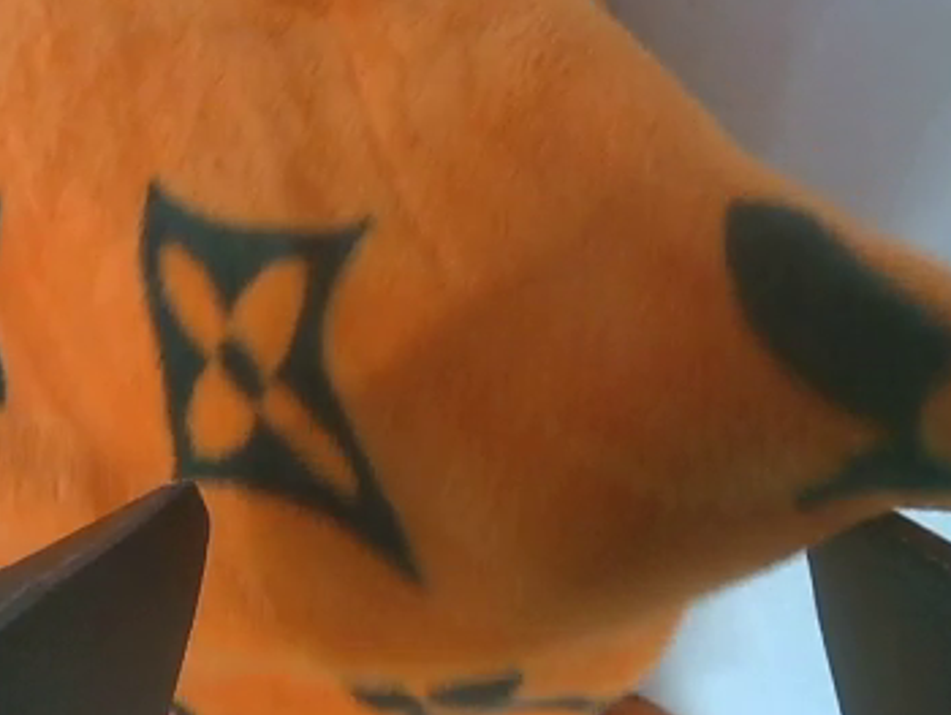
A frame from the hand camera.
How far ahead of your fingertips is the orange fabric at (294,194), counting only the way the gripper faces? 1.8 inches
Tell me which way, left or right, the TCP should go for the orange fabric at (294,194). left
